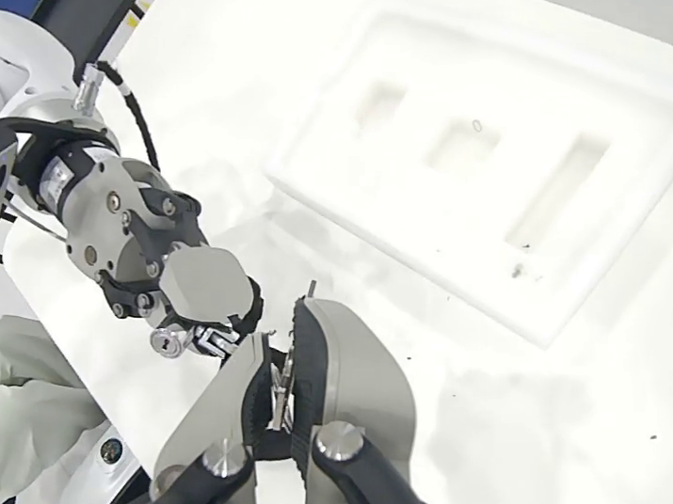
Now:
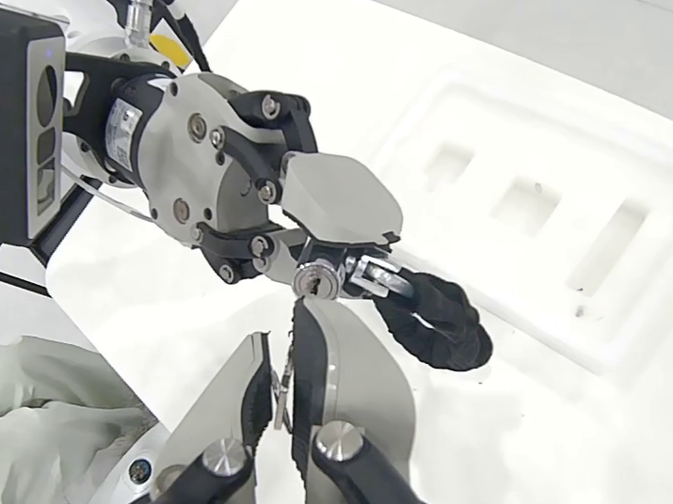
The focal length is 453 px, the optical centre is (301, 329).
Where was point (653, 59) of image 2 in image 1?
out of view
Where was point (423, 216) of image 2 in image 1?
[351, 169]
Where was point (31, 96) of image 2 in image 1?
moved
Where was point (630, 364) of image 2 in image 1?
[584, 333]
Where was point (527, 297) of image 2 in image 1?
[459, 255]
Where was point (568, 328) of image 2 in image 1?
[504, 291]
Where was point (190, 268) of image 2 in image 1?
hidden
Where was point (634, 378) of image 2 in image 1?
[589, 350]
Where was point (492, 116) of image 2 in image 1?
[429, 47]
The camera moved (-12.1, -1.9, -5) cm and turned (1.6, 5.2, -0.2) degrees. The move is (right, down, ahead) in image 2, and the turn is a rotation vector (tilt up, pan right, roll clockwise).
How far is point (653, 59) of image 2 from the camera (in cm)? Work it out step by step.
Same point in image 1: out of view, so can't triangulate
Depth ~ 91.0 cm
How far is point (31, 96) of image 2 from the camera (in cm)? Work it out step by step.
Same point in image 1: it moved, so can't triangulate
Depth ~ 12.4 cm
